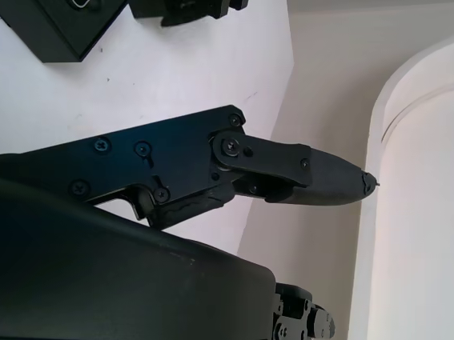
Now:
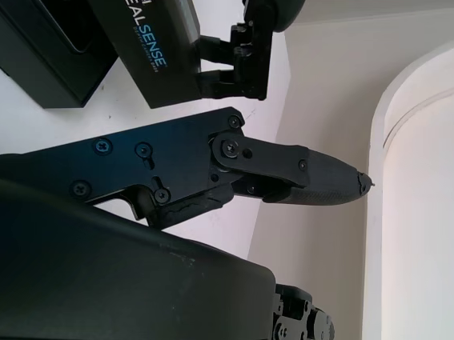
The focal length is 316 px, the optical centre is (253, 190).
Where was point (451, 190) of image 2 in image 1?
[446, 184]
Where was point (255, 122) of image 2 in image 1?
[254, 104]
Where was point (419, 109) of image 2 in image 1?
[420, 102]
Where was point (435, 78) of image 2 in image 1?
[438, 72]
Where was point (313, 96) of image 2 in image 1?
[315, 84]
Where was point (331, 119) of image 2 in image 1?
[331, 108]
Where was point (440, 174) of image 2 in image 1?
[437, 167]
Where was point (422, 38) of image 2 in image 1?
[428, 30]
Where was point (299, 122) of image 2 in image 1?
[299, 109]
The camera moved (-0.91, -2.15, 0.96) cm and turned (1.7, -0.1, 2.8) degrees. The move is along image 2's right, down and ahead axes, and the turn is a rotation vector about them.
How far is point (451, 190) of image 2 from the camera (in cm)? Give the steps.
In image 1: (446, 184)
Lens distortion: small
Without the rotation = (446, 184) rotated by (-1.7, 0.1, -2.8) degrees = (446, 184)
Parallax in y = 184 − 190 = -6 px, too small to triangulate
Depth by eye ≈ 96.0 cm
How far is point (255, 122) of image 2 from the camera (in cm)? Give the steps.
In image 1: (254, 104)
Lens distortion: small
Without the rotation = (254, 104) rotated by (-1.7, 0.1, -2.8) degrees = (251, 114)
Parallax in y = 114 − 122 = -8 px, too small to triangulate
Depth by eye ≈ 72.2 cm
